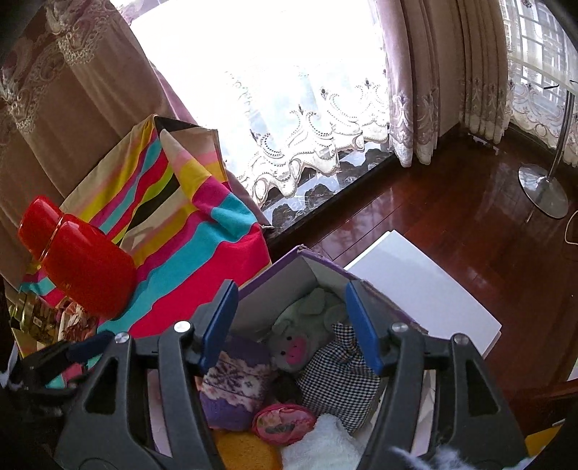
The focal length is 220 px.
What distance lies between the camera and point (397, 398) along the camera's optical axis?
1.68 inches

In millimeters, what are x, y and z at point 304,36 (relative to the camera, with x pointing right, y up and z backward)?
(47, 699, -600)

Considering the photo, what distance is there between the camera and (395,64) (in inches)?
23.79

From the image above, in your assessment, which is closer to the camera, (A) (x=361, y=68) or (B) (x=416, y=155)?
(A) (x=361, y=68)

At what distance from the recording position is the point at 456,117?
38.88 inches

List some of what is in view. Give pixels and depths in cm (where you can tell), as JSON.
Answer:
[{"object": "purple-rimmed box", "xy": [324, 264], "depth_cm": 21.2}, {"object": "purple-and-white knitted sock", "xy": [234, 376], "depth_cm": 21.3}, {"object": "grey pig plush", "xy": [300, 336], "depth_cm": 24.8}, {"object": "striped cloth", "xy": [188, 231], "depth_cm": 32.4}, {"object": "red flask", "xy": [87, 267]}, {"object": "white board", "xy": [426, 285], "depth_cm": 26.0}]

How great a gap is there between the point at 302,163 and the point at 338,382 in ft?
2.934

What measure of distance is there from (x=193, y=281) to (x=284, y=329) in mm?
131

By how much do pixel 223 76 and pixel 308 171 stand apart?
627mm

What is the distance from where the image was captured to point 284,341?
0.250m

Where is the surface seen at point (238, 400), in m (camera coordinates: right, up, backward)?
(-0.062, -0.201, -0.195)

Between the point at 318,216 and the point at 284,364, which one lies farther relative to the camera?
the point at 318,216

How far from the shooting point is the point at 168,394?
4.2cm

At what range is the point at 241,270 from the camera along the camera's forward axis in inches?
9.69

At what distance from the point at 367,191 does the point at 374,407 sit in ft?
3.419

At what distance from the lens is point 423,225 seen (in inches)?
34.40

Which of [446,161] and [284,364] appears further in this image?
[446,161]

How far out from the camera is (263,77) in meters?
0.632
